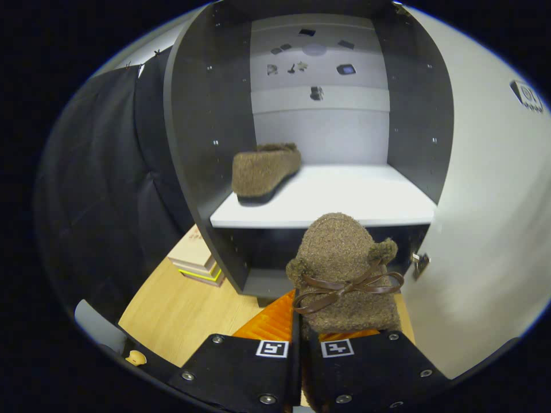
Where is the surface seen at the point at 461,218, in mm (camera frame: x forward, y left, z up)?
(130, -202, -12)

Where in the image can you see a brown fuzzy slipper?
[345,275]

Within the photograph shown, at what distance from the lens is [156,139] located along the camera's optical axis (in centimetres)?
76.4

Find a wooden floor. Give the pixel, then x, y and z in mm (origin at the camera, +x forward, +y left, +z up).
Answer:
(177, 315), at (395, 297, -346)

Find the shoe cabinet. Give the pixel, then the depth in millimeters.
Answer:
(205, 144), 253 millimeters

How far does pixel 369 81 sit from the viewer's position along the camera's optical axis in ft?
1.02

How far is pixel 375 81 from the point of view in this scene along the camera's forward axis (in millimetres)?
306

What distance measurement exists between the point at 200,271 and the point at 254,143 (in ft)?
1.35

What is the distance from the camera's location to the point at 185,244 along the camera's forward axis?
1.782 ft

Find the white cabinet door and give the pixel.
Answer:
[499, 229]

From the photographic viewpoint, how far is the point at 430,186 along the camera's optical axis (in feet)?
0.73

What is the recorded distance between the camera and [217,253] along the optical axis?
28.6 cm

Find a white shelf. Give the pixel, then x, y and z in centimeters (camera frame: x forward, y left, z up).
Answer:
(344, 201), at (25.9, -9.9, 0.9)

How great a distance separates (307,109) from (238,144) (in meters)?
0.19

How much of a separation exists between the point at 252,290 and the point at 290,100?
0.49 meters

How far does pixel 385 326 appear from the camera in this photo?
0.07 m

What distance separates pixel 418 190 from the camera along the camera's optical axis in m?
0.26

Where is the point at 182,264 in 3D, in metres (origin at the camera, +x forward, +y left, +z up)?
(0.485, 0.280, -0.190)

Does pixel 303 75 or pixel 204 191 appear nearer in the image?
pixel 204 191

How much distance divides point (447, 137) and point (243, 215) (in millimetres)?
317

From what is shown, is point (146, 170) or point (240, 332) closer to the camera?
point (240, 332)

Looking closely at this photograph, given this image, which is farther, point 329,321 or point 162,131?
point 162,131
